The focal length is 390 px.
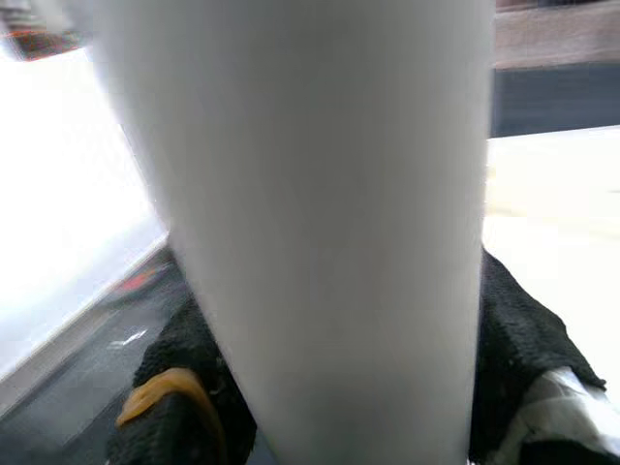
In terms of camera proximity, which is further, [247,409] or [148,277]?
[148,277]

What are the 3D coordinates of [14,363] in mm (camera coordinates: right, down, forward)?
(-225, 101, 294)

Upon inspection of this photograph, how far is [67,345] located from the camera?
11.76 inches

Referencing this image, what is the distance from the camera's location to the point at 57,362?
28.6 cm

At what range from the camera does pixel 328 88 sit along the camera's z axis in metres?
0.04

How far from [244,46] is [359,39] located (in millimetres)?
12

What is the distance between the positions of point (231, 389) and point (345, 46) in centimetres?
5.1

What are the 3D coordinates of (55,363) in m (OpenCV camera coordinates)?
(-0.188, 0.099, 0.286)

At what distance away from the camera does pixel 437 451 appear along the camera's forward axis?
59 mm

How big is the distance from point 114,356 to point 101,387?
2.5cm

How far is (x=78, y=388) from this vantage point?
26.2 centimetres

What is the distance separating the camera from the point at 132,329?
29.8 centimetres

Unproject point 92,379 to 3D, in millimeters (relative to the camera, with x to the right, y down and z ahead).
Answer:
(-151, 103, 267)

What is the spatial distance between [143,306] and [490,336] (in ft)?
1.01

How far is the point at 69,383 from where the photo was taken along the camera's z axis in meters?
0.27

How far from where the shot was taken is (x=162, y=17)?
4.1 cm

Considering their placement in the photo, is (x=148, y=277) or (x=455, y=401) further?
(x=148, y=277)

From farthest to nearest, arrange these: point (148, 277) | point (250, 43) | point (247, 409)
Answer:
point (148, 277) > point (247, 409) > point (250, 43)

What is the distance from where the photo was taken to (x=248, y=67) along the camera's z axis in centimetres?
4.2

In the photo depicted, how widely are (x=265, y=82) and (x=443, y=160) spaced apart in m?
0.02

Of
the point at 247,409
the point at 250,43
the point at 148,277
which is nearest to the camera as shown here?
the point at 250,43

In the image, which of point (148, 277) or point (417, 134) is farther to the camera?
point (148, 277)
